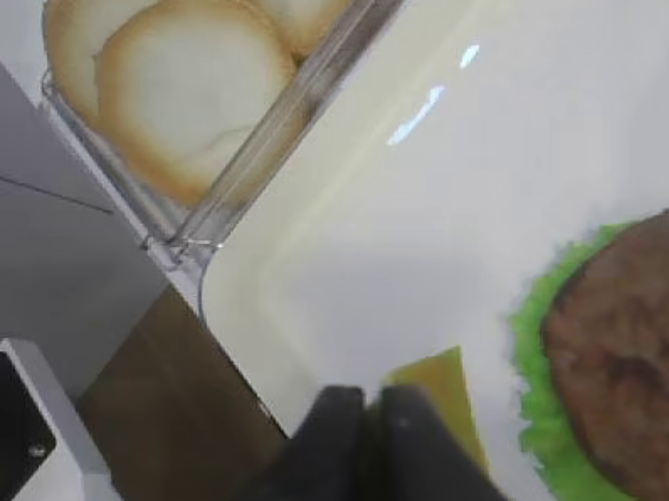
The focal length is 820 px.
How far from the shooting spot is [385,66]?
34.9 centimetres

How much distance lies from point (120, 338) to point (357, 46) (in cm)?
140.2

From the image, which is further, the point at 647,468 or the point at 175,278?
the point at 175,278

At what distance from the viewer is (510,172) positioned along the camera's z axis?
1.068 ft

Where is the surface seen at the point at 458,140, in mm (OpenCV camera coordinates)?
(52, -46, 341)

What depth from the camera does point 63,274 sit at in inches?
56.86

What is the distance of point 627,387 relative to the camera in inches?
9.62

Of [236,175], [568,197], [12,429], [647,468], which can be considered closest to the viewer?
[647,468]

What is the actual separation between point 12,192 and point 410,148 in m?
1.05

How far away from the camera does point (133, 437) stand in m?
1.66

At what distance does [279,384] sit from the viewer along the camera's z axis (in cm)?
34.8

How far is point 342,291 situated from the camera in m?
0.36

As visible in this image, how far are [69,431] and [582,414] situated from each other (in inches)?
14.21

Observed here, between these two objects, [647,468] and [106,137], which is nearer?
[647,468]

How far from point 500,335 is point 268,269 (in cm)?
11.7

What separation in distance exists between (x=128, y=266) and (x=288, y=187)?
1.21 meters

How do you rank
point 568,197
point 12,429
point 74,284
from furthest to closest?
1. point 74,284
2. point 12,429
3. point 568,197

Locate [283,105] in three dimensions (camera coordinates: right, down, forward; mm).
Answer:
(-21, -59, 338)

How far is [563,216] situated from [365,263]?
3.47 inches

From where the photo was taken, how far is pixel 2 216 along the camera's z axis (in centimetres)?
128.9

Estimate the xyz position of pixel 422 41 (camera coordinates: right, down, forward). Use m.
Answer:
(0.038, -0.089, 0.350)

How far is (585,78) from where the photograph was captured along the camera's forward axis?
0.32 meters
